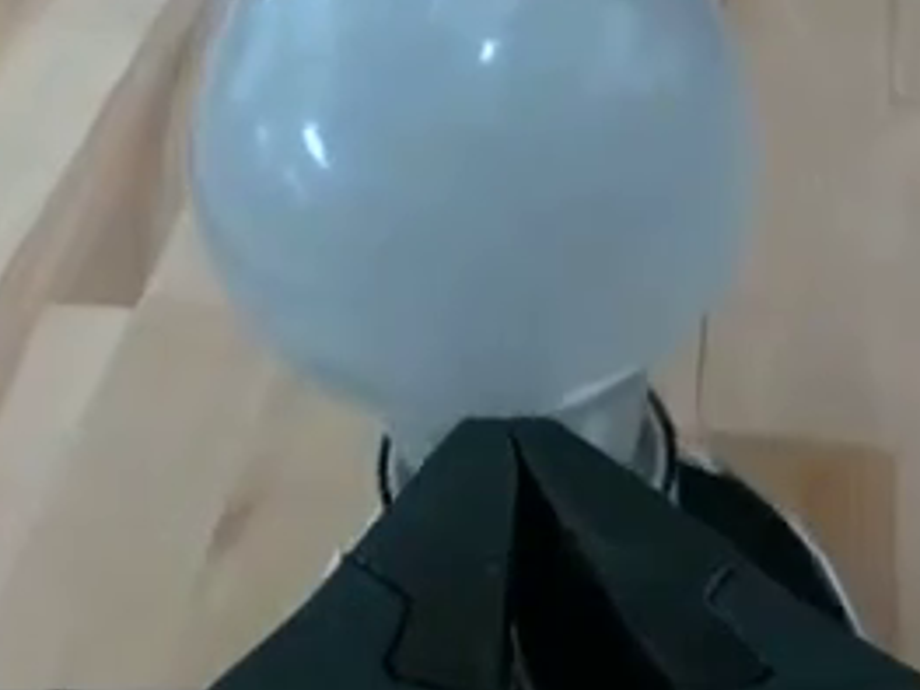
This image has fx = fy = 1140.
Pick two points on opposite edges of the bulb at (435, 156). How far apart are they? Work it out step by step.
Physical size ≈ 6.4 cm
Edge pixels: (200, 229), (735, 65)
Size in pixels = √((735 - 200)² + (229 - 65)²) = 560 px
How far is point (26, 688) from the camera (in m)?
0.23
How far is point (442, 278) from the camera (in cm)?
11.8
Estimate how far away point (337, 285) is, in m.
0.12
